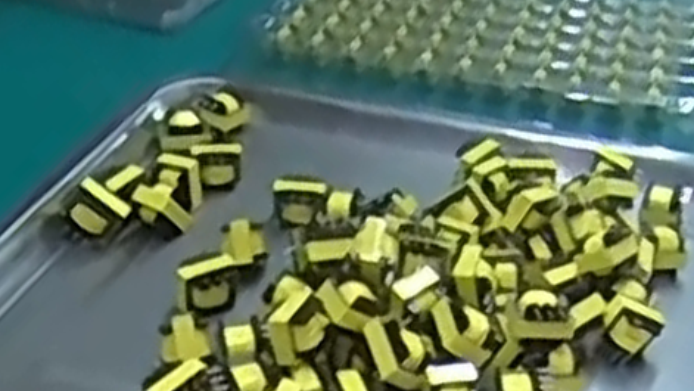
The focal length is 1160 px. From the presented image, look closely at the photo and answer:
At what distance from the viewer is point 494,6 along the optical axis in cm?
76.7

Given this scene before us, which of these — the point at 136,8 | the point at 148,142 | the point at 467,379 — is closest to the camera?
the point at 467,379

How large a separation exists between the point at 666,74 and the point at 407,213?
0.753ft

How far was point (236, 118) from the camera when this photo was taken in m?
0.638

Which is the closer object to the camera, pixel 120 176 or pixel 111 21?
pixel 120 176

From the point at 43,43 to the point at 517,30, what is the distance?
0.301 meters

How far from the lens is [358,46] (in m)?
0.711

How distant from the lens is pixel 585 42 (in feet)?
2.392

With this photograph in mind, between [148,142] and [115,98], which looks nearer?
[148,142]

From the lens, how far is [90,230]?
1.778 ft

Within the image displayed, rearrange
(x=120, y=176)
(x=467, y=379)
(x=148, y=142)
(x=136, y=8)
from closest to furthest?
(x=467, y=379) < (x=120, y=176) < (x=148, y=142) < (x=136, y=8)

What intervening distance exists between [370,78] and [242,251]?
0.674ft

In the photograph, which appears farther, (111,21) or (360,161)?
(111,21)

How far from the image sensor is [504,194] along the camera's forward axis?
57.2 cm

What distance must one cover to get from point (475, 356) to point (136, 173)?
199 millimetres

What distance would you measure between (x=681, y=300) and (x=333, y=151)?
0.211 metres

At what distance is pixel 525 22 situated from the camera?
75.0 cm

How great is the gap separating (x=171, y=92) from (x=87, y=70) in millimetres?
142

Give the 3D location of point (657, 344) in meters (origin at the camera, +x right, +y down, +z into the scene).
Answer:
(0.132, 0.064, 0.487)

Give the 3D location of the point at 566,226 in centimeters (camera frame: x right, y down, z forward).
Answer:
(9.9, 1.4, 51.9)

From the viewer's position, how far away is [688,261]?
1.780ft

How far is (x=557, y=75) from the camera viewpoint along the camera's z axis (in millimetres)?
682

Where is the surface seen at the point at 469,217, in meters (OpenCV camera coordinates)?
(0.054, 0.010, 0.510)
